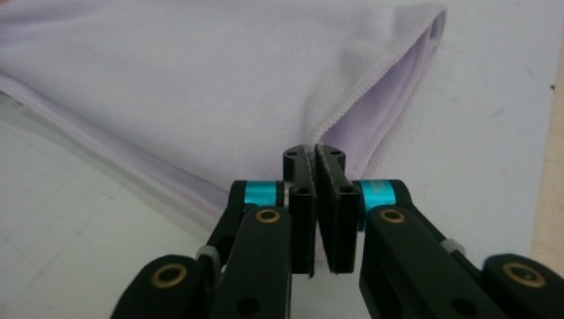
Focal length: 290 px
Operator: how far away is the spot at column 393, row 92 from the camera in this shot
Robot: It's about 17.3 cm away.
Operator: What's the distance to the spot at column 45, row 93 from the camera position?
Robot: I'd say 22.1 cm.
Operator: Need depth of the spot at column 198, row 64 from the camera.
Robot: 21.8 cm.
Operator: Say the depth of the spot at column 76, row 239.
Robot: The camera is 15.6 cm from the spot at column 76, row 239.
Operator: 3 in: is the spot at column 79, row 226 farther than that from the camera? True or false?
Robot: true
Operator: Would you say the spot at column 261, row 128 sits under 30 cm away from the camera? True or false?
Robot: true
